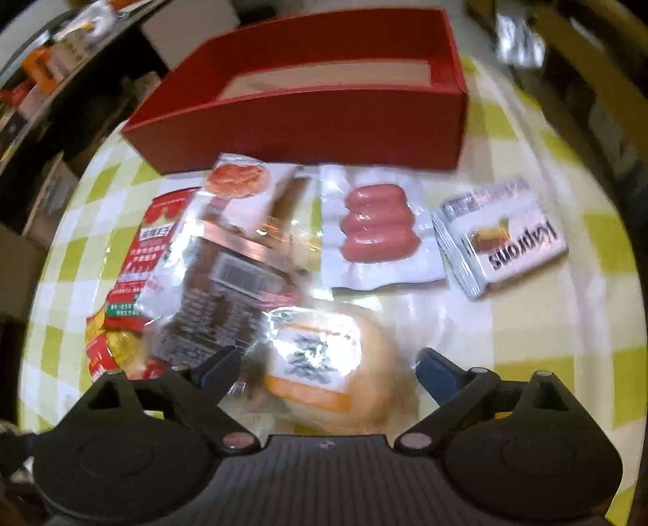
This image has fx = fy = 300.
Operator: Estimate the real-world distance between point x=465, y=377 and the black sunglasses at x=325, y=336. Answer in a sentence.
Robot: I'd need a view that shows the black sunglasses, and this one doesn't.
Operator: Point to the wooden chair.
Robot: I can't find the wooden chair in this picture.
Operator: Locate the red box and estimate the distance from the camera (cm).
Robot: x=324, y=105, 15.9 cm
Operator: Of point x=141, y=300 and point x=360, y=51, which lies nearer to the camera? Answer in a sentence.
Robot: Pretty sure it's point x=141, y=300.
